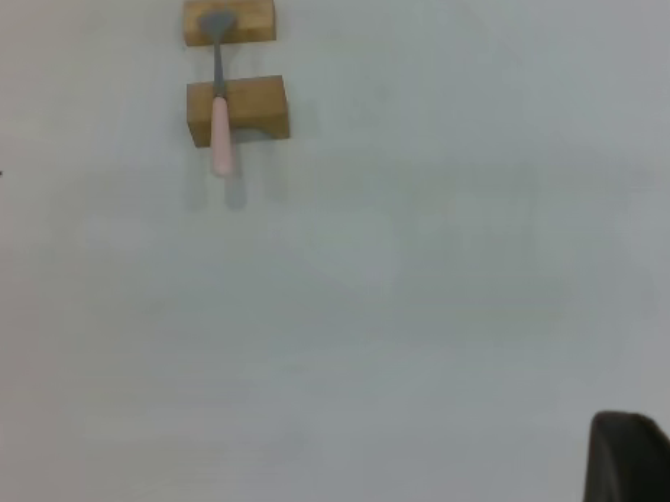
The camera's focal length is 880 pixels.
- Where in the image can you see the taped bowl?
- Not visible.
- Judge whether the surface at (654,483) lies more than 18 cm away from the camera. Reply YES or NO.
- NO.
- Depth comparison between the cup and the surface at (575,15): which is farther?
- Not in view.
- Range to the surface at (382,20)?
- Approximately 63.0 cm.
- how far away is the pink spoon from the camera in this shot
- Approximately 53.9 cm.
